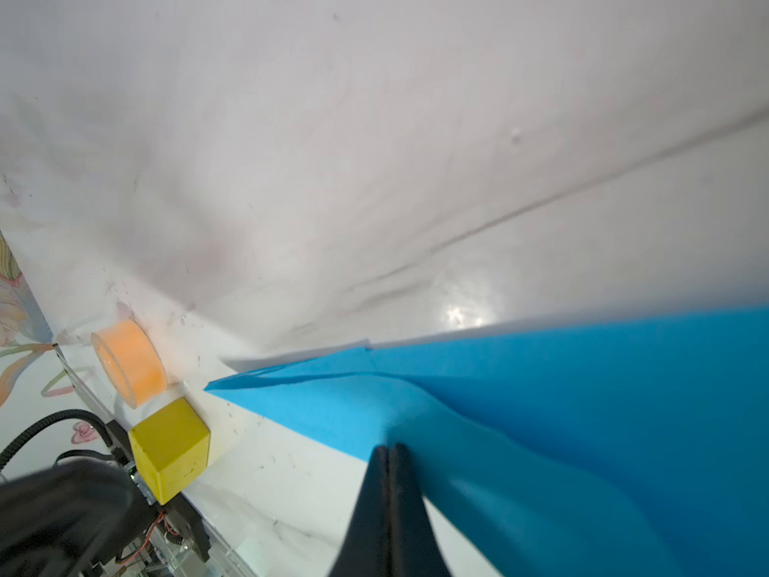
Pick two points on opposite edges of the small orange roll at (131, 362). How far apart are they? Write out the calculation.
Physical size ≈ 4.7 cm
Endpoints: (111, 325), (150, 398)
Size in the image = √((150 − 111)² + (398 − 325)²) = 83 px
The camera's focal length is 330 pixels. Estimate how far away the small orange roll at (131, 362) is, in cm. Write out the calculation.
Depth = focal length × physical size / size in the image = 330 × 4.7 / 83 = 18.7 cm
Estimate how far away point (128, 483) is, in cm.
8.2
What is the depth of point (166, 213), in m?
0.12
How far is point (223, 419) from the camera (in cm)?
17.4
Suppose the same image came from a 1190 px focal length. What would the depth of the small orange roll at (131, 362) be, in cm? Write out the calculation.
Depth = focal length × physical size / size in the image = 1190 × 4.7 / 83 = 67.4 cm
